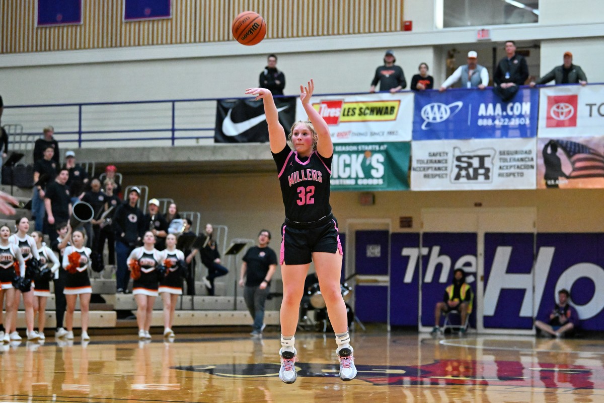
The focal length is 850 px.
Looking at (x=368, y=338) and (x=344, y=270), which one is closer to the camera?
(x=368, y=338)

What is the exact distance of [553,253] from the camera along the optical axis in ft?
67.2

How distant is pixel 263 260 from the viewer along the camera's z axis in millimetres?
16953

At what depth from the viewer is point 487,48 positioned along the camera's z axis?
21.5 metres

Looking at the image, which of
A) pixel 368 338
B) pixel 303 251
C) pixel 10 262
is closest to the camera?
pixel 303 251

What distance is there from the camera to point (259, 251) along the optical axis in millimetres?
17000

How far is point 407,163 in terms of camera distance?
1852 centimetres

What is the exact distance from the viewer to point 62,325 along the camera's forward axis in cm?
1466

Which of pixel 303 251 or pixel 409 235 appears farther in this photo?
pixel 409 235

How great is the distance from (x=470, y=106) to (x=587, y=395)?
11.9m

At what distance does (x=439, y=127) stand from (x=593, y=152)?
10.6ft

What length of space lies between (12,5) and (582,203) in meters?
16.9

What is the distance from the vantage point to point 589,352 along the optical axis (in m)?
13.6

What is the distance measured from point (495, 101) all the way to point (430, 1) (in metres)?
4.40

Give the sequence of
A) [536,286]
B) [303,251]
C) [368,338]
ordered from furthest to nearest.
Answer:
[536,286]
[368,338]
[303,251]

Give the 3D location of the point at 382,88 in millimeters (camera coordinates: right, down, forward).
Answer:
(1820, -2561, 19172)

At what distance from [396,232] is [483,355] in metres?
9.75

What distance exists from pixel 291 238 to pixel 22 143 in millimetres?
19124

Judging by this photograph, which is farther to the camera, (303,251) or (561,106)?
(561,106)

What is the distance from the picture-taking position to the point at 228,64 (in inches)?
902

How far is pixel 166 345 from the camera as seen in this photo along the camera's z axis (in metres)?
13.1

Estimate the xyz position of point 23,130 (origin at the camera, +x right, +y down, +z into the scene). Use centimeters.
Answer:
(-801, -205, 2436)

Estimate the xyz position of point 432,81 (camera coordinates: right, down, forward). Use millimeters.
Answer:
(2925, -2677, 18938)
